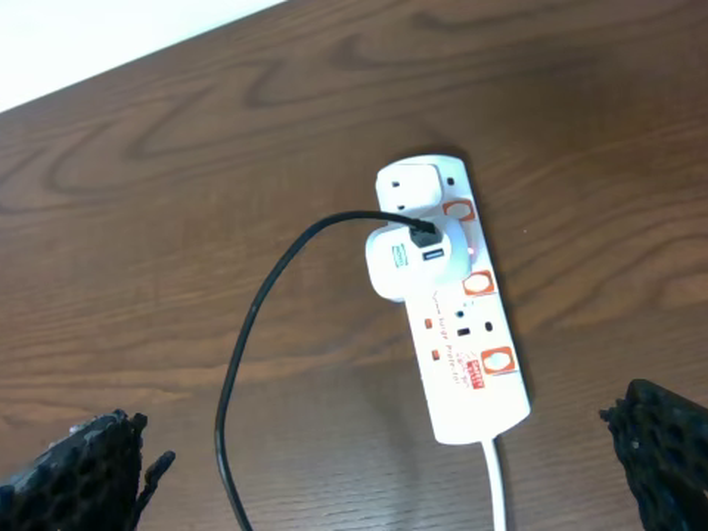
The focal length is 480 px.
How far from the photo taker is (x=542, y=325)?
34.2 centimetres

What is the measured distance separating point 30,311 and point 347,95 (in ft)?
1.233

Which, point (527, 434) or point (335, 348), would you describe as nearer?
point (527, 434)

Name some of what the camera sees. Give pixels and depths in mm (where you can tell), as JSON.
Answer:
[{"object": "socket", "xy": [460, 332], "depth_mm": 329}, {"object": "cable", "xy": [236, 359]}]

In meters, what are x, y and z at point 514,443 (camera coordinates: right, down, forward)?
(0.111, 0.124, 0.331)

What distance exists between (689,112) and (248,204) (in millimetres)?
354

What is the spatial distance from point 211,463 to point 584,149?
383mm

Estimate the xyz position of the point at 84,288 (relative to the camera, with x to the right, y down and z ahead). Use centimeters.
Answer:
(-25.9, 2.2, 46.2)

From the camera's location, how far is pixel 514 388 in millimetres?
317

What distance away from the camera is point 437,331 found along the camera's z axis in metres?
0.335

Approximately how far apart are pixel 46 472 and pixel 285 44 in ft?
1.471

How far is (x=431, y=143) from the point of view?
0.390 meters

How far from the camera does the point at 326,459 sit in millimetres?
364

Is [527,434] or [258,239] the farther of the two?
[258,239]

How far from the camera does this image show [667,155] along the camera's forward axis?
34.1 cm

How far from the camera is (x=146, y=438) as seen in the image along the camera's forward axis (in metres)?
0.411

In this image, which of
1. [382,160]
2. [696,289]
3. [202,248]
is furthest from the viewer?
[202,248]

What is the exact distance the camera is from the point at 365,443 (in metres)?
0.358
